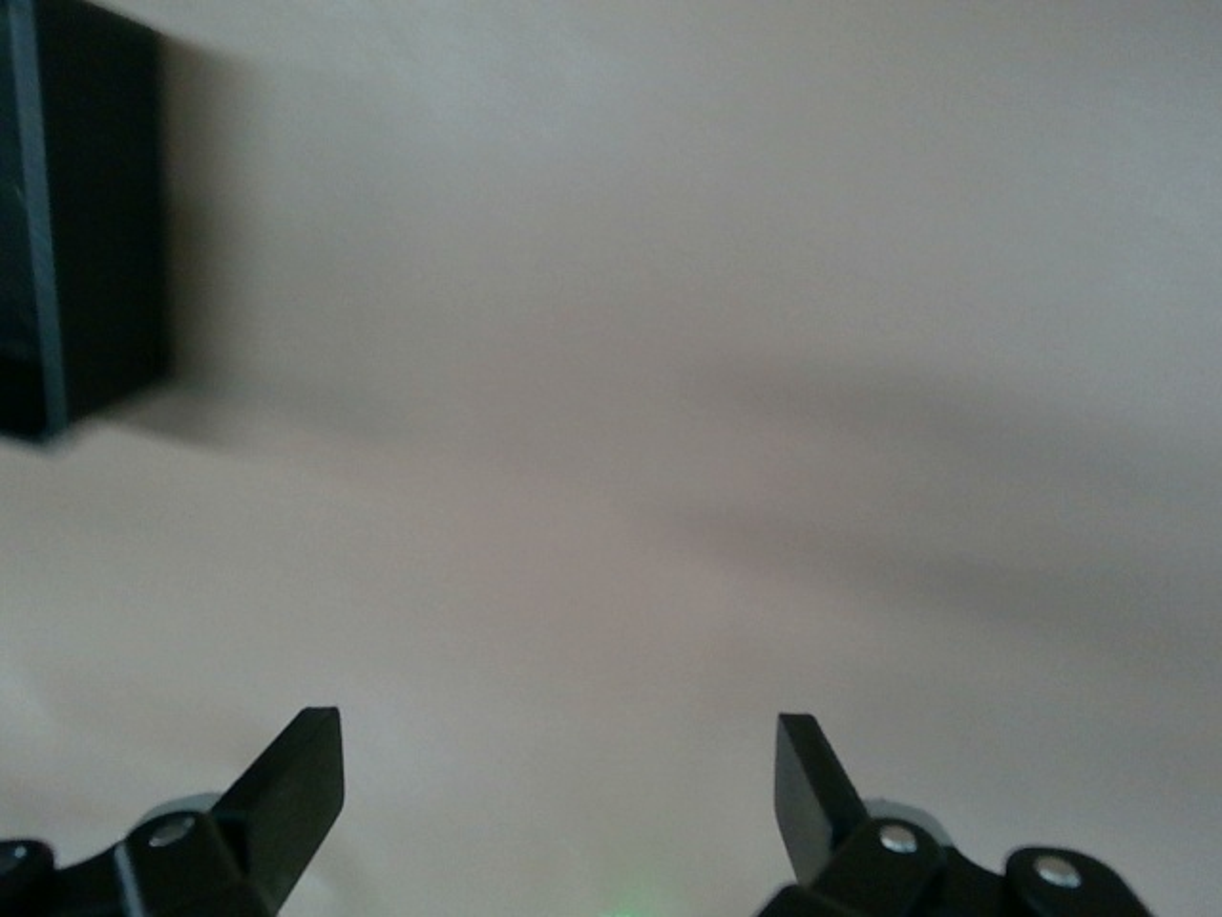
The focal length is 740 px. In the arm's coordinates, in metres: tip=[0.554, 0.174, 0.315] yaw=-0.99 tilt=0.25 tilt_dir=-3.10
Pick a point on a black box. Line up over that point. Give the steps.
Black box: pixel (83, 220)
Spot straight below the gripper: (657, 397)
Gap right in the image ≈ -0.309 m
Gap up in the image ≈ 0.107 m
Image right, in the arm's axes = (cos(yaw), sin(yaw)) = (cos(-0.99), sin(-0.99)) = (0.549, -0.836)
Image up, in the arm's axes = (-sin(yaw), cos(yaw)) = (0.836, 0.549)
Move = gap right × image right + gap up × image up = -0.309 × (0.549, -0.836) + 0.107 × (0.836, 0.549) = (-0.080, 0.317) m
New position = tip + move = (0.554, 0.174) + (-0.080, 0.317) = (0.474, 0.491) m
Distance to move = √((-0.080)² + 0.317²) = 0.327 m
Lined up to begin with (within 0.02 m)? 0.327 ≥ 0.02, so no
